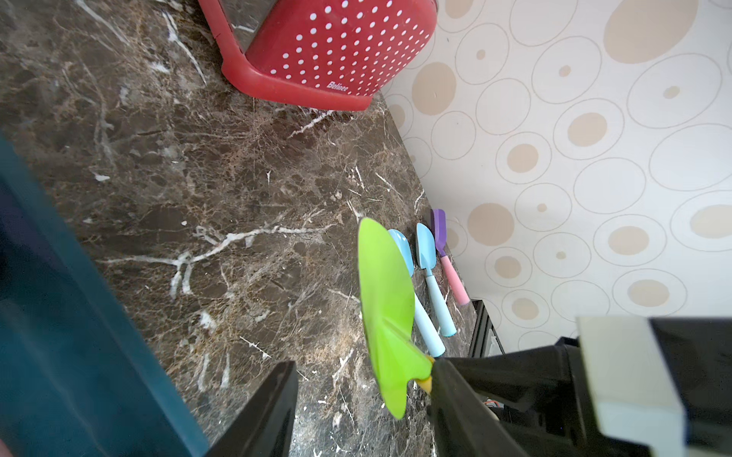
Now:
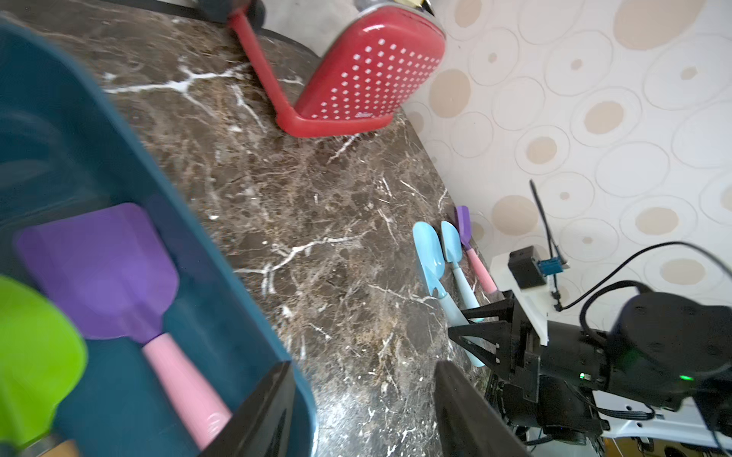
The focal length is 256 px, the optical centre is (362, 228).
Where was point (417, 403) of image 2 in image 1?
[377, 437]
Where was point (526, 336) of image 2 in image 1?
moved
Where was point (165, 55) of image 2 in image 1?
out of view
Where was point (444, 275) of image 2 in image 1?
[416, 282]
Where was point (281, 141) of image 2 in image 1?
[228, 99]
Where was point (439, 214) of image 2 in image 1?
[415, 216]
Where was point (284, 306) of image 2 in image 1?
[203, 313]
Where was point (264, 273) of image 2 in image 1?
[178, 265]
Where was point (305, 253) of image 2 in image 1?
[246, 242]
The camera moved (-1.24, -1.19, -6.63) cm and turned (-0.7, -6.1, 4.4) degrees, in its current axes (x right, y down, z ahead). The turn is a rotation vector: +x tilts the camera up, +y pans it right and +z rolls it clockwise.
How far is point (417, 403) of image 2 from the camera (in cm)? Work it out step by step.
Same point in image 1: (377, 437)
Lens distortion: small, but non-square pixels can throw off triangulation
Estimated depth ≈ 36.2 cm
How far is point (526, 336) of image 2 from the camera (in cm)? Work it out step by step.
Same point in image 1: it moved, so can't triangulate
Estimated depth ≈ 28.2 cm
